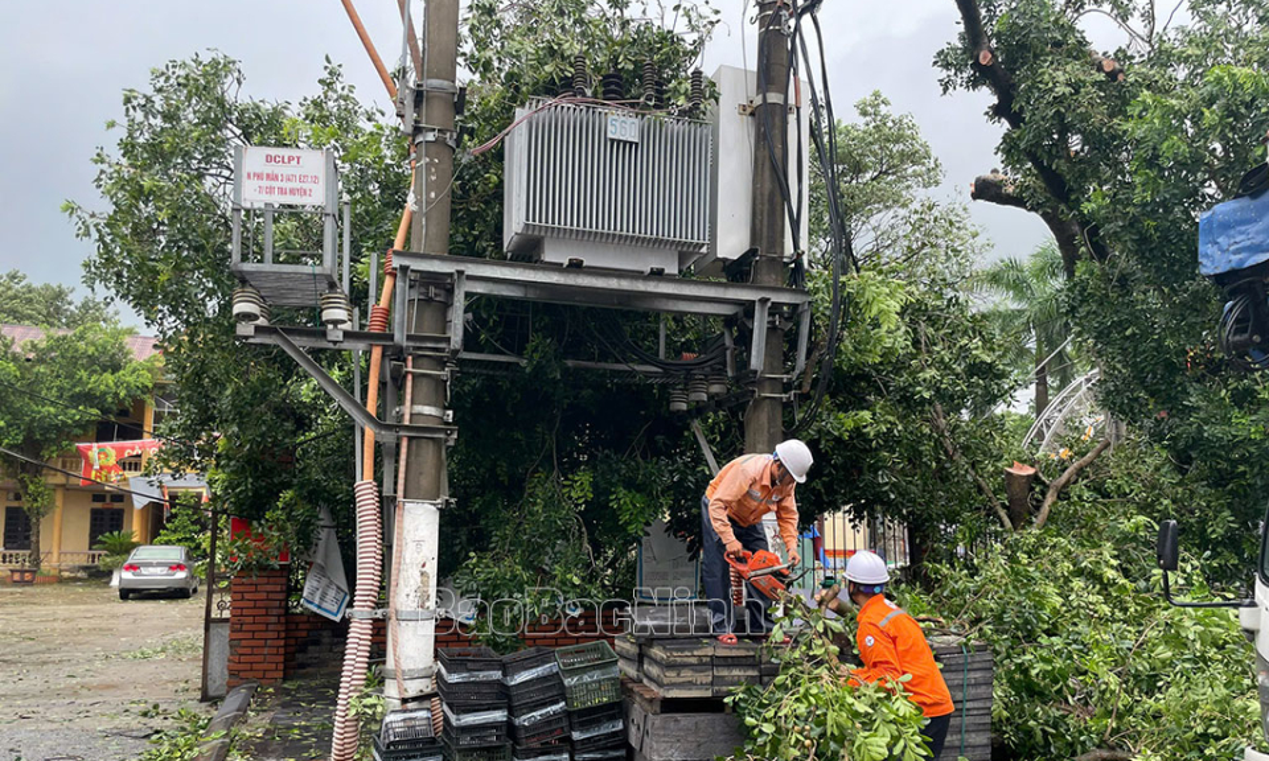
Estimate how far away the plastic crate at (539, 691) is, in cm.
657.8
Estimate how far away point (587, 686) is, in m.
6.559
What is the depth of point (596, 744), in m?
6.520
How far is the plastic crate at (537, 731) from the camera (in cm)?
650.8
